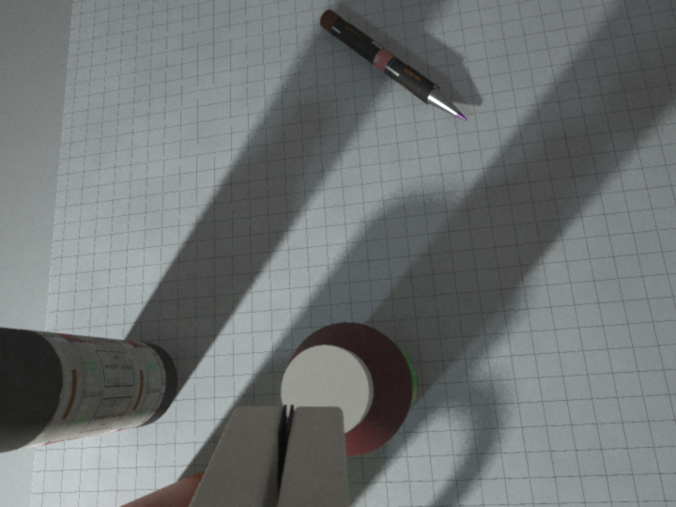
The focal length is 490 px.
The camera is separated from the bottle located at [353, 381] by 16.1 cm.
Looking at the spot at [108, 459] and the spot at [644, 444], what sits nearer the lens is the spot at [644, 444].
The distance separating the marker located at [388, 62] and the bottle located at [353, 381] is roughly 25.1 cm.
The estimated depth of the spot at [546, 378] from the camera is 28.5 cm.
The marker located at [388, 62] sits 33.8 cm from the camera.
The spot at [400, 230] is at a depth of 32.2 cm.
